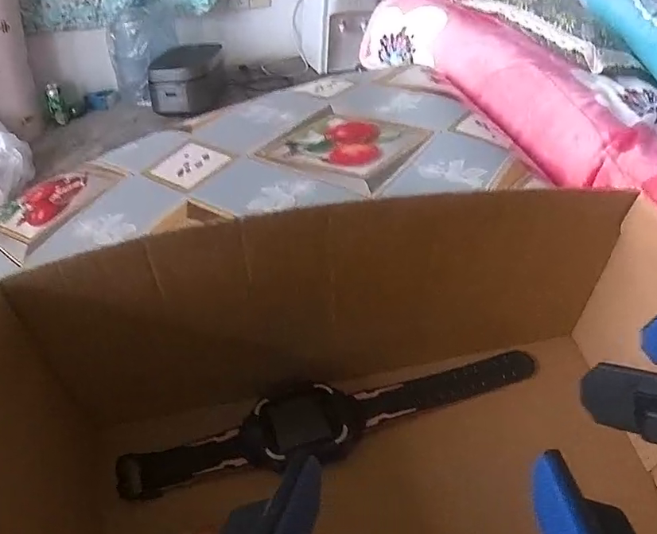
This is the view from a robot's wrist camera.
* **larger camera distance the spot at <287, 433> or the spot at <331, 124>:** spot at <331, 124>
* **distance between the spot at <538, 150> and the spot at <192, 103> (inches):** 55.0
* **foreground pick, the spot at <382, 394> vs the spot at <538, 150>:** spot at <382, 394>
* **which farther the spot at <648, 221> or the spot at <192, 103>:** spot at <192, 103>
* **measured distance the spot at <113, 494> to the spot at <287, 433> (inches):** 3.9
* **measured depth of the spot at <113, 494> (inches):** 8.4
